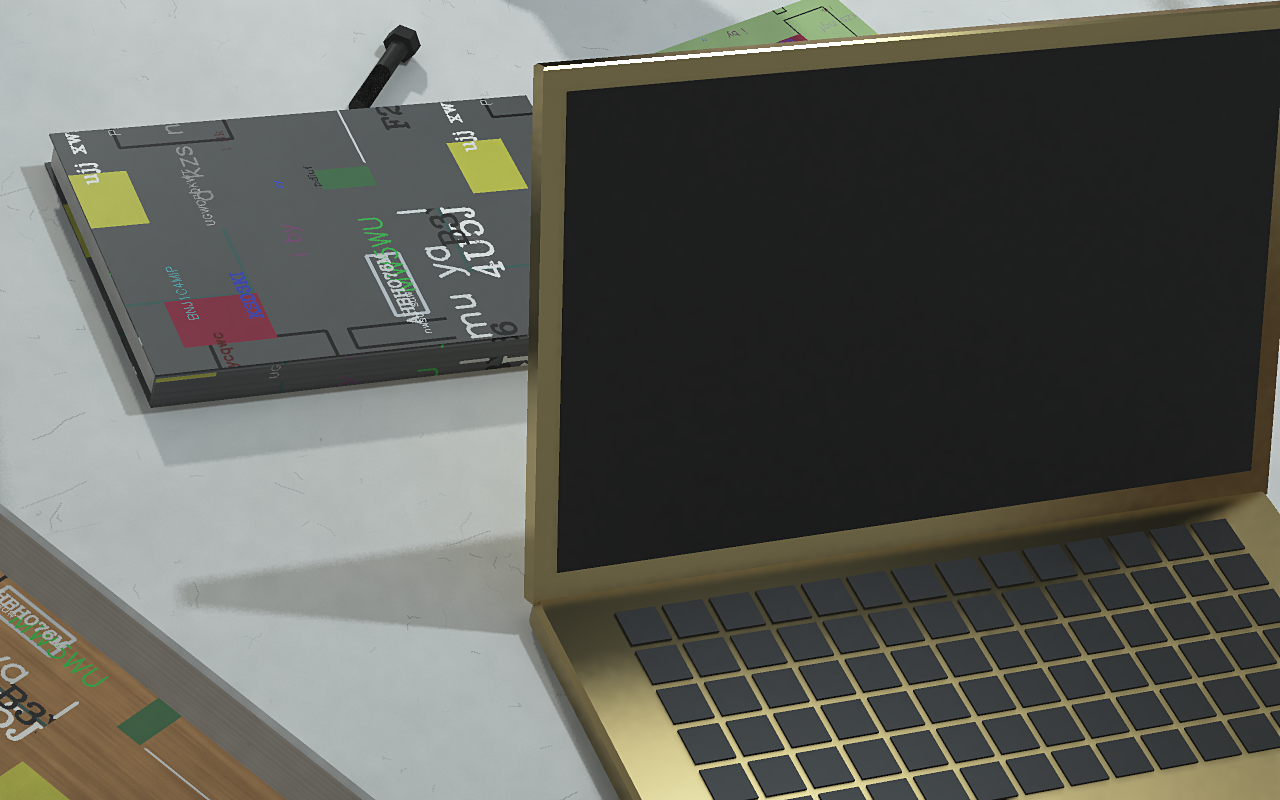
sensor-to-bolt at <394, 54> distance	1.59 metres
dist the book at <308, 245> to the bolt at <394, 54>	0.14 metres
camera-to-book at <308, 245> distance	1.48 metres
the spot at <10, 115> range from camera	1.52 metres
